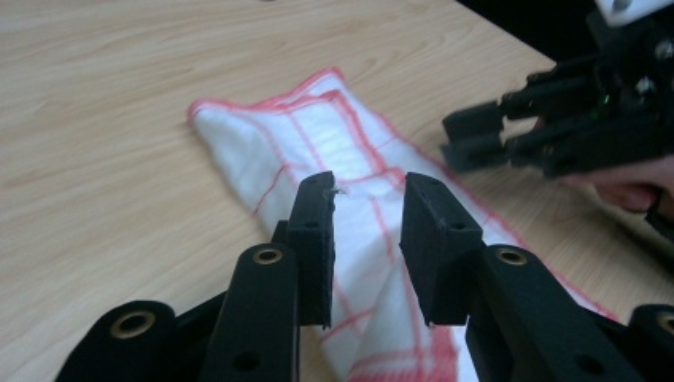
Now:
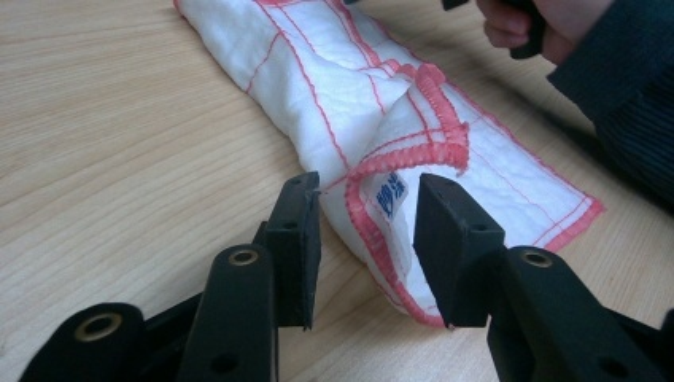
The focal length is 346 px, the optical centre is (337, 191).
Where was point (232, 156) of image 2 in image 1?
hidden
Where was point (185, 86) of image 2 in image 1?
[196, 211]
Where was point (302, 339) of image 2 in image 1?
out of view
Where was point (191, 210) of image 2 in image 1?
hidden
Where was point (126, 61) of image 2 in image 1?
[143, 187]
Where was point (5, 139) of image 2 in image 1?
[31, 286]
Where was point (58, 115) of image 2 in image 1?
[79, 255]
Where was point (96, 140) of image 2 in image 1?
[112, 281]
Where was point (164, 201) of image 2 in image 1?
hidden
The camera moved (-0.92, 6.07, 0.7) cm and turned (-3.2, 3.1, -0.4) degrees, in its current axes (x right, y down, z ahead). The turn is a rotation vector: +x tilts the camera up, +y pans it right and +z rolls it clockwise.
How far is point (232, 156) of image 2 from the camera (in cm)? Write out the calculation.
Match in image 1: hidden, so can't triangulate
Estimated depth ~ 18.0 cm
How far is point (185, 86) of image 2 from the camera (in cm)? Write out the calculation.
Match in image 1: (196, 211)
Lens distortion: small
Without the rotation = (196, 211) rotated by (3.2, -3.1, 0.4) degrees = (174, 191)
Parallax in y = 191 - 86 = 105 px
Pixels from centre = 191 - 191 = 0 px
Depth = (focal length * move down - pixels from centre * move ahead) / parallax = (346 * 6.07 - 0 * 0.7) / 105 = (2100.22 - 0) / 105 = 2100.22 / 105 = 20.0 cm
